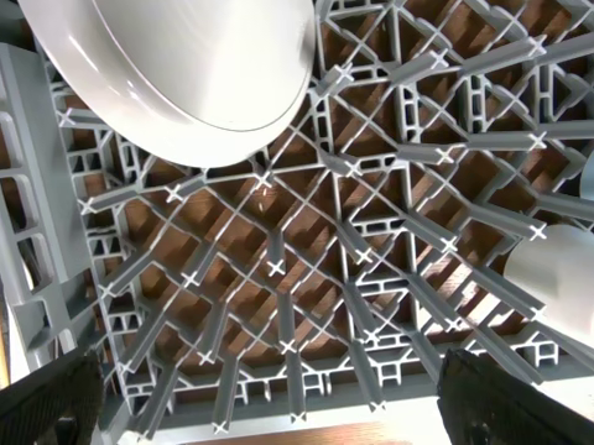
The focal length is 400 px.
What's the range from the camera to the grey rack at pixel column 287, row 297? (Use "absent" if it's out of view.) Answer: approx. 32.8 centimetres
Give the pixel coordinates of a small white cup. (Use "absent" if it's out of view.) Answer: column 589, row 297
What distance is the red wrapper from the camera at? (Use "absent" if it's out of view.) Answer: absent
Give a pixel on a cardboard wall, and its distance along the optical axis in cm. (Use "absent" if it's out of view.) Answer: absent
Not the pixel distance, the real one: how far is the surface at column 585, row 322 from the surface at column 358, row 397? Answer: approx. 17.6 centimetres
